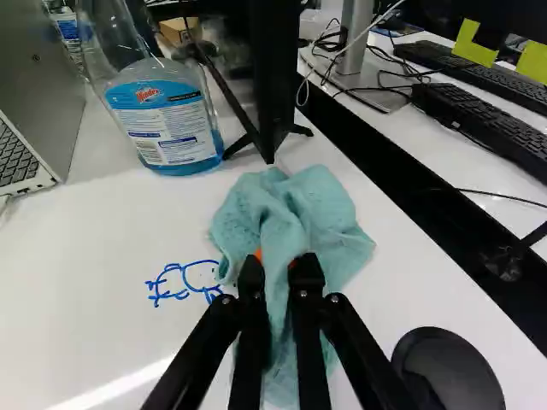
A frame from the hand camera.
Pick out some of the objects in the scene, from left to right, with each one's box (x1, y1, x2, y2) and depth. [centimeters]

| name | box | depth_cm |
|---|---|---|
| blue Windex bottle | [78, 0, 223, 175] | 21.1 |
| black monitor | [148, 0, 311, 164] | 15.3 |
| silver monitor stand | [300, 0, 413, 114] | 44.9 |
| black round object | [391, 327, 505, 410] | 16.0 |
| black keyboard | [394, 40, 547, 116] | 46.1 |
| black keyboard | [412, 83, 547, 184] | 31.4 |
| yellow sticky note | [452, 19, 499, 67] | 34.5 |

